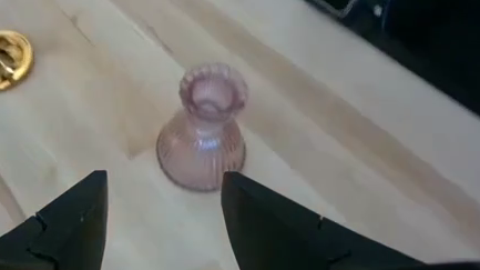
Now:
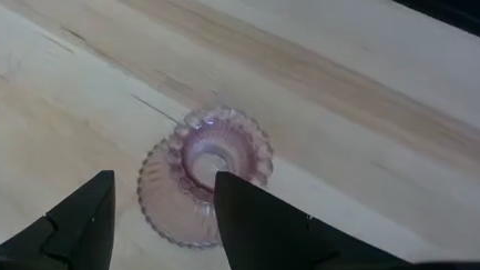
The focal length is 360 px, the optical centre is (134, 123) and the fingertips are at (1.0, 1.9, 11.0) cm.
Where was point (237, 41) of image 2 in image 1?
[265, 62]
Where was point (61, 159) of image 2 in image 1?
[112, 104]
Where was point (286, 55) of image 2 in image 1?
[300, 80]
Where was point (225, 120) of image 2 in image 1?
[222, 74]
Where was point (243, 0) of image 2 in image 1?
[278, 34]
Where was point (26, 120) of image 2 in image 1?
[97, 73]
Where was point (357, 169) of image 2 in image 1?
[331, 177]
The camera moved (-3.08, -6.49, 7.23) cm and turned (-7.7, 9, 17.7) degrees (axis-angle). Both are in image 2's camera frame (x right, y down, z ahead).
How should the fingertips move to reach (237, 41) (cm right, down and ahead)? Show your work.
Same point in image 1: (265, 62)
Lens distortion: small
Corrected for the turn = (265, 62) rotated by (7.7, -9, -17.7) degrees = (177, -14)
Disparity in x = 177 − 237 = -60 px
Pixels from centre = 177 − 134 = 43 px
Depth = (focal length × move right − pixels from centre × move ahead) / disparity = (360 × (-3.08) − 43 × 7.23) / (-60) = (-1108.8 − 310.89) / (-60) = -1419.69 / (-60) = 23.7 cm
Right of the camera = (x − centre x) × depth / focal length = (237 − 134) × 23.7 / 360 = 6.8 cm
Down from the camera = (y − centre y) × depth / focal length = (41 − 123) × 23.7 / 360 = -5.4 cm
From the fingertips = (right, down, depth) − fingertips = (6.8, -5.4, 23.7) − (1.0, 1.9, 11.0) = (5.8, -7.3, 12.7) cm
Between the fingers? no
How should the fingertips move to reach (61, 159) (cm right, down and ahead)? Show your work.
Same point in image 1: (112, 104)
Lens distortion: small
Corrected for the turn = (112, 104) rotated by (7.7, -9, -17.7) degrees = (42, 71)
Disparity in y = 71 − 159 = -88 px
Pixels from centre = 71 − 123 = -52 px
Depth = (focal length × move down − pixels from centre × move ahead) / disparity = (360 × (-6.49) − (-52) × 7.23) / (-88) = (-2336.4 − (-375.96)) / (-88) = -1960.44 / (-88) = 22.3 cm
Right of the camera = (x − centre x) × depth / focal length = (61 − 134) × 22.3 / 360 = -4.5 cm
Down from the camera = (y − centre y) × depth / focal length = (159 − 123) × 22.3 / 360 = 2.2 cm
From the fingertips = (right, down, depth) − fingertips = (-4.5, 2.2, 22.3) − (1.0, 1.9, 11.0) = (-5.5, 0.3, 11.3) cm
Between the fingers? no
